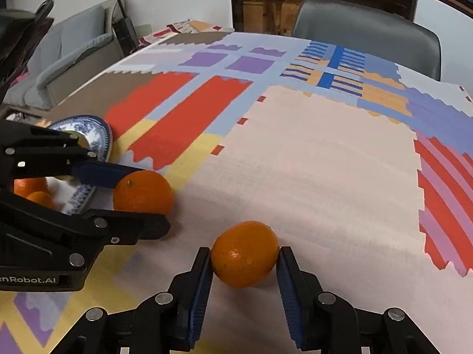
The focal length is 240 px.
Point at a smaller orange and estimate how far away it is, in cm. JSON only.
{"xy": [42, 198], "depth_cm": 14.9}
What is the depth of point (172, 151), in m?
0.213
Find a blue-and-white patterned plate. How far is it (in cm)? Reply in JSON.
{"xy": [72, 198], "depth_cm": 17.1}
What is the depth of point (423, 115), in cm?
25.3
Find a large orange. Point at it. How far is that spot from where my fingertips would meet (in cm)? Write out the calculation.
Where the fingertips would meet: at (246, 255), depth: about 12.9 cm
Large orange: at (244, 254), depth: about 10.0 cm
Forward = object depth - fingertip depth = 10.0 - 12.9 = -2.9 cm
Right of the fingertips: about -0.1 cm
Down from the fingertips: about -0.9 cm
Total distance = sqrt(forward^2 + right^2 + down^2) = sqrt((-2.9)^2 + (-0.1)^2 + (-0.9)^2) = 3.0 cm
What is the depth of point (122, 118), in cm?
25.8
